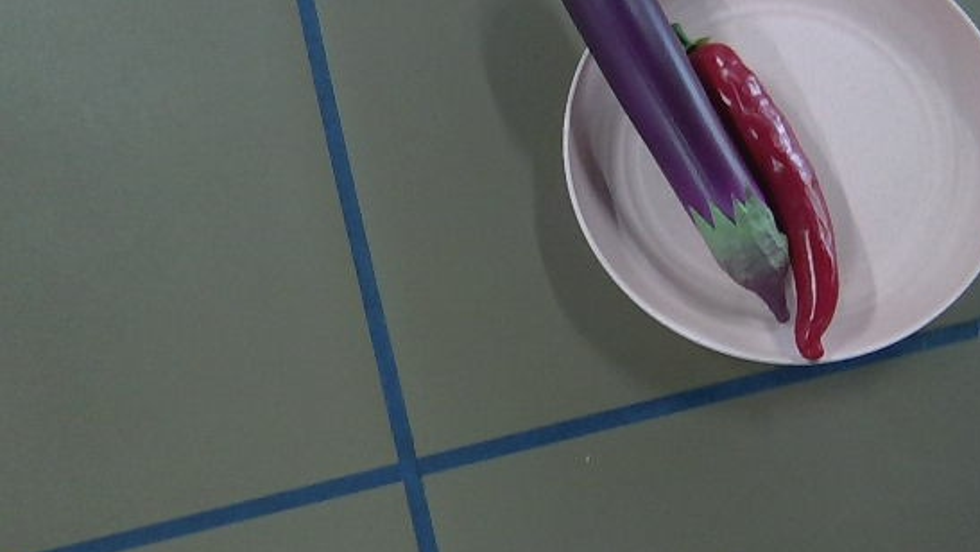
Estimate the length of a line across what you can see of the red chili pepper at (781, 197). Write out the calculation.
Real span: about 14.9 cm
Edge pixels: (723, 45), (829, 321)
Span in the image = sqrt((829 - 723)^2 + (321 - 45)^2) = 296 px
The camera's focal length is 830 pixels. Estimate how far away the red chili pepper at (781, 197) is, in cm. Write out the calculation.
Distance = focal length * real span / span in the image = 830 * 14.9 / 296 = 41.8 cm
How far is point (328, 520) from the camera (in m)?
0.438
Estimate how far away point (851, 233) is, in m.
0.436
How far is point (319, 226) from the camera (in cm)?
46.0
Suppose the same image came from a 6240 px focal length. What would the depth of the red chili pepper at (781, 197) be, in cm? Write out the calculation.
Distance = focal length * real span / span in the image = 6240 * 14.9 / 296 = 314.1 cm
